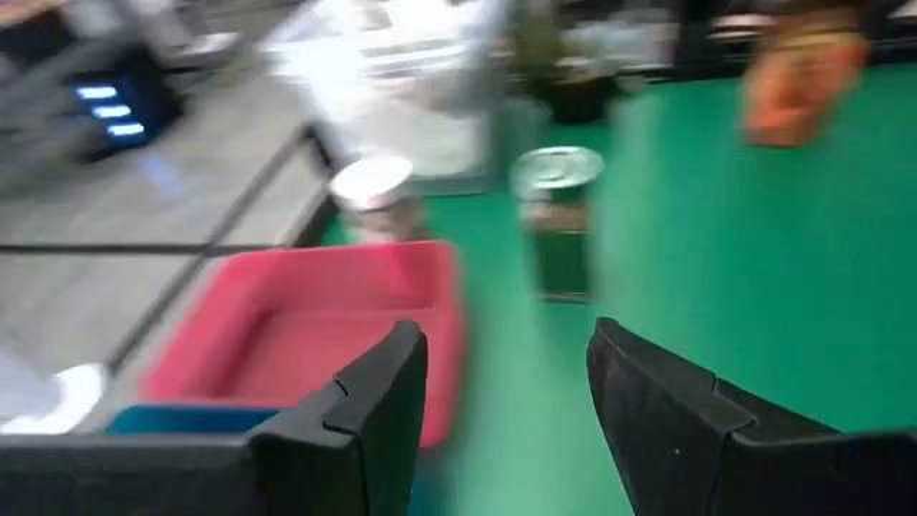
1. Does the white-lidded jar at (376, 194) lie left or right of the jaws?
Left.
2. gripper axis vs the dark green jar at (559, 214): inside 4 cm? (yes/no)
No.
3. 16 cm forward along the gripper axis — would that still leave it short of the white-lidded jar at (376, 194)? (yes/no)
Yes.
4. Find the depth of the dark green jar at (559, 214).
28.6 cm.
